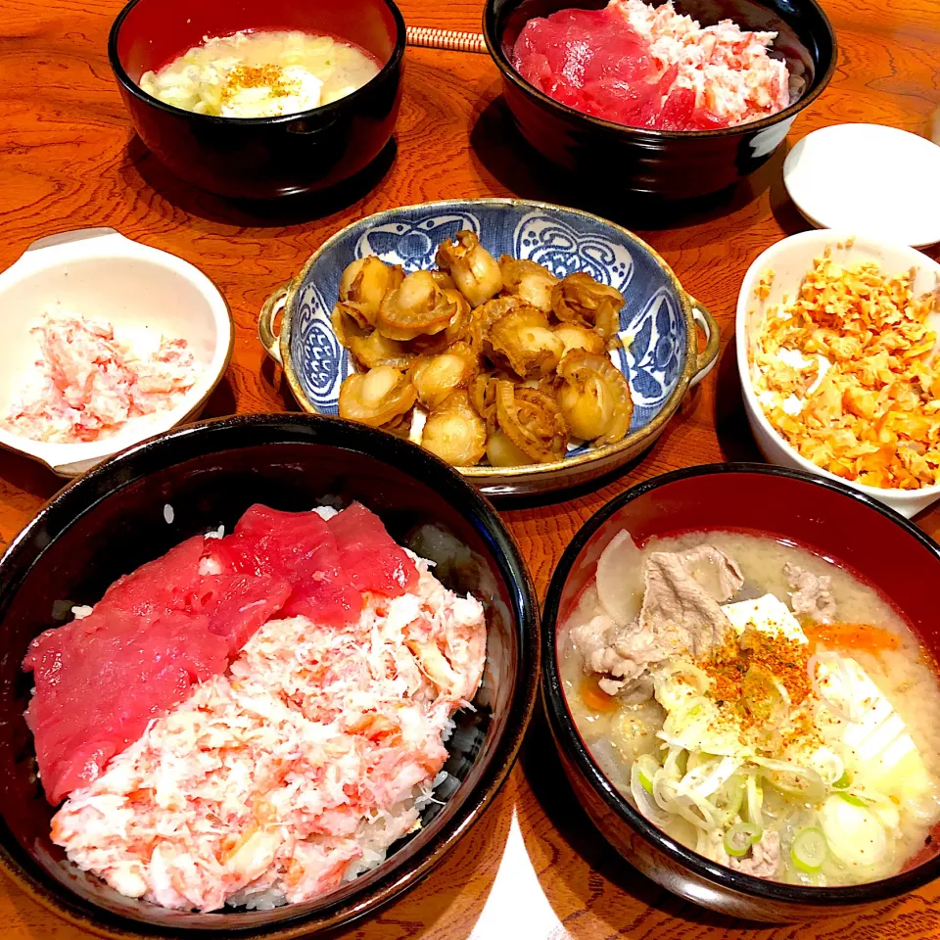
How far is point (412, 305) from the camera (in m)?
0.45
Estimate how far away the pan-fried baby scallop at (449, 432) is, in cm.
42.9
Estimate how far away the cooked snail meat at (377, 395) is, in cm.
44.1
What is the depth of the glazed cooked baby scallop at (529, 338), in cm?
45.0
